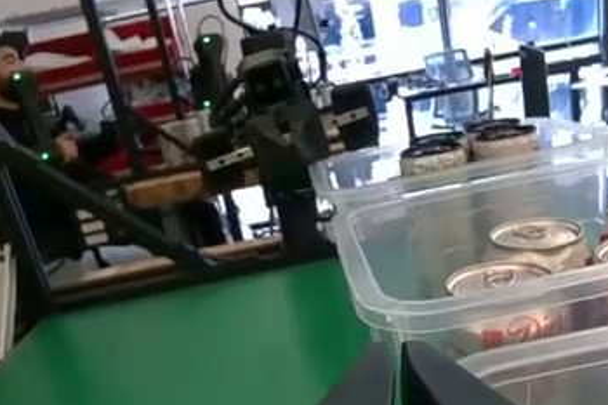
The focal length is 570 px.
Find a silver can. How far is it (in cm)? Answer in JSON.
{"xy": [542, 242], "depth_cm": 32.4}
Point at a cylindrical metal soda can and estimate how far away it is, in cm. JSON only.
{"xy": [435, 157], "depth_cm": 45.1}
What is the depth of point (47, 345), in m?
0.642
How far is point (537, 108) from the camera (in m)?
2.687
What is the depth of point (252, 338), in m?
0.569
